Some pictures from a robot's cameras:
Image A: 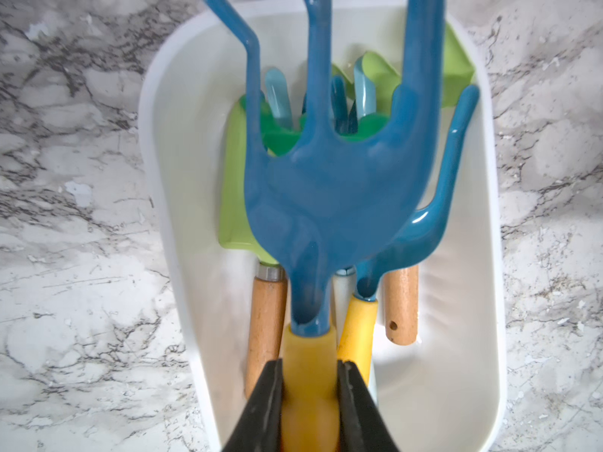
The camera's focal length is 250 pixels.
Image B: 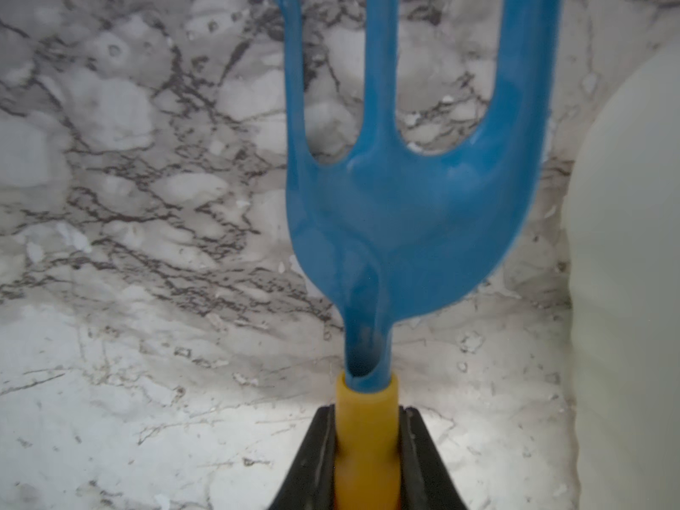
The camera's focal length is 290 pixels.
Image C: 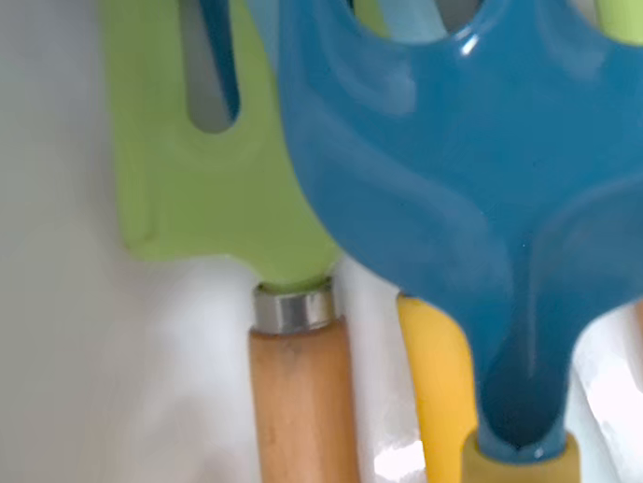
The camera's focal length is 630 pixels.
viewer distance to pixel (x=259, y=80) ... 144 mm.
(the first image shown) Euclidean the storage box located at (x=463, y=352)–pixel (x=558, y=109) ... 205 mm.
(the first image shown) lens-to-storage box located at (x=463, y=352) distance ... 164 mm.
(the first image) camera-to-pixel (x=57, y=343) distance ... 172 mm.
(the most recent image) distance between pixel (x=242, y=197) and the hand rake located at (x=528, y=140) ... 79 mm.
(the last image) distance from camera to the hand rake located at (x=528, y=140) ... 79 mm.
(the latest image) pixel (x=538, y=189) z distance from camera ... 79 mm.
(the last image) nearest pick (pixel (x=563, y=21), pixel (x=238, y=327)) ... Pixel (x=563, y=21).
